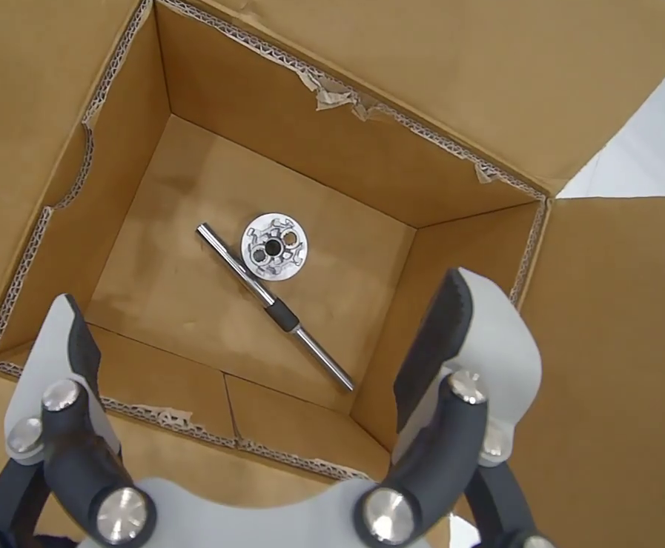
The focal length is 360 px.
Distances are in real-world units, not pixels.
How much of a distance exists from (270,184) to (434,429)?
316 mm

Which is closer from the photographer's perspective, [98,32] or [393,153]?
[98,32]

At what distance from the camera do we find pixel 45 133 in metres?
0.154

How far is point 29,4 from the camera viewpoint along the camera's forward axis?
5.04 inches

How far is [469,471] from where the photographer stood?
0.068 metres

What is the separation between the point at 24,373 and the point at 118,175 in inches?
8.36

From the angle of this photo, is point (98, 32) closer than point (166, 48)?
Yes

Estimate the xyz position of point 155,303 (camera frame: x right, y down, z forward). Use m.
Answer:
(-0.167, 0.033, 0.318)

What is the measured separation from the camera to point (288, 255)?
31.6cm

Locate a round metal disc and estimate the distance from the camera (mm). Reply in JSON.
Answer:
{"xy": [276, 246], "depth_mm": 314}

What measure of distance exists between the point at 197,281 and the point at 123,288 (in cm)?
6.8

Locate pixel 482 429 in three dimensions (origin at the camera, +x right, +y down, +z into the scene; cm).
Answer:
(2.8, 3.0, 7.3)

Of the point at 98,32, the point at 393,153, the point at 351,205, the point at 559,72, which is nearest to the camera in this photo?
the point at 98,32

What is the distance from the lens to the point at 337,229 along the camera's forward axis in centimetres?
38.2

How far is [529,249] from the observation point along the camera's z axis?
0.897ft

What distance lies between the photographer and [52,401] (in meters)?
0.072

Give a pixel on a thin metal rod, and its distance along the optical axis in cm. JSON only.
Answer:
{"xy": [235, 268], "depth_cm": 33.5}

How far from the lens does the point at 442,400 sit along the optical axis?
0.250ft

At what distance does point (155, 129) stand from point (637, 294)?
35.1 cm
